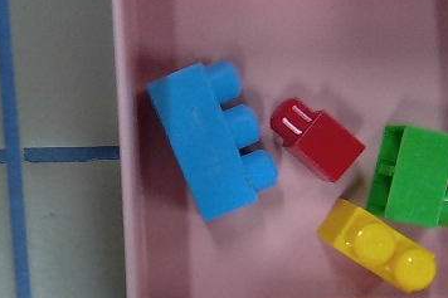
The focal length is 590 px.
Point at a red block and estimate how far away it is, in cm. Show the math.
Pixel: (313, 136)
Edges: (278, 106), (349, 167)
Size in pixels = sqrt((349 - 278)^2 + (167 - 106)^2) = 94 px
Real size: about 5.8 cm
Depth = focal length * real size / size in pixels = 590 * 5.8 / 94 = 36.4 cm
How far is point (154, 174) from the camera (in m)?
0.394
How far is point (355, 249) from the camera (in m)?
0.380
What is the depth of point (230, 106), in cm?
39.1
